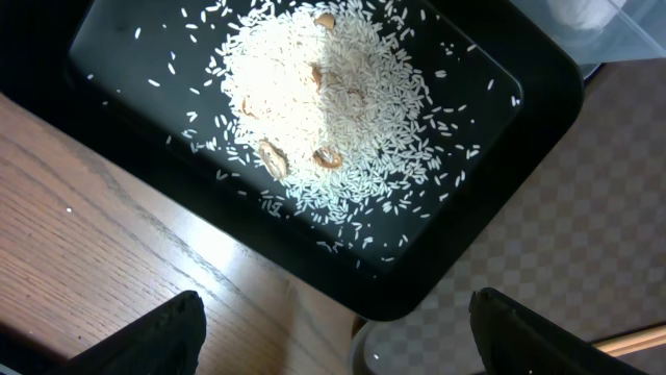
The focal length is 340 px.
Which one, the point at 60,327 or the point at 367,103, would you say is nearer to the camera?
the point at 367,103

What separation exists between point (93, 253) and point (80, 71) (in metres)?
0.12

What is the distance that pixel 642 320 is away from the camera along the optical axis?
26.6 cm

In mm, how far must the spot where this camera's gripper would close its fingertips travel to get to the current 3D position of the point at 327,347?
190

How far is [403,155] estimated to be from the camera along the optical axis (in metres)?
0.22

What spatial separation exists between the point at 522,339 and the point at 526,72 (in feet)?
0.62

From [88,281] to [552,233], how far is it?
0.34 m

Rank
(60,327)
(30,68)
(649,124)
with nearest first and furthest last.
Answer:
1. (30,68)
2. (649,124)
3. (60,327)

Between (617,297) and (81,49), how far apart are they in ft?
1.35

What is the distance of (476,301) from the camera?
9.0 cm

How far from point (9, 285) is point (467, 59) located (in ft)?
1.15

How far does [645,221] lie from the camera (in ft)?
0.80

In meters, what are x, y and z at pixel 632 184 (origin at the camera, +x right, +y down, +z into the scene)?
(0.210, -0.002, 0.237)

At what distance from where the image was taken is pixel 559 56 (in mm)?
179

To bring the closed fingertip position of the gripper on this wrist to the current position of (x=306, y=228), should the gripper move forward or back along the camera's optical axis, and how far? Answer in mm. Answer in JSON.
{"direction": "forward", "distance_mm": 139}

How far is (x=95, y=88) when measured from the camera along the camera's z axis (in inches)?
8.09

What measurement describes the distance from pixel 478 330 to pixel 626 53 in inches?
7.50

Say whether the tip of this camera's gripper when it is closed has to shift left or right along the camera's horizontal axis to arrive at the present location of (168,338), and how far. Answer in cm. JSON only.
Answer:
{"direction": "left", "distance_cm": 3.8}

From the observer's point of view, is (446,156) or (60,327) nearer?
(446,156)

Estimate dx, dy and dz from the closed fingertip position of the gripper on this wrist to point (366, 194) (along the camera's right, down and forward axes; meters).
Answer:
(0.022, -0.030, 0.134)

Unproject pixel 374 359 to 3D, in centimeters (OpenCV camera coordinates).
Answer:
(3.0, 13.5, 26.4)

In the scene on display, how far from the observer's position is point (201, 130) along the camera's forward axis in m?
0.21

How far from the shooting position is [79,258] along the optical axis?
235mm

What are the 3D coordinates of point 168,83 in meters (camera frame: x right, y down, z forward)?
(-0.103, -0.064, 0.206)

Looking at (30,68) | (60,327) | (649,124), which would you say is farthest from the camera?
(60,327)

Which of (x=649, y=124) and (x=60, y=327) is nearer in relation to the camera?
(x=649, y=124)

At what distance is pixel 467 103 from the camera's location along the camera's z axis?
0.22 metres
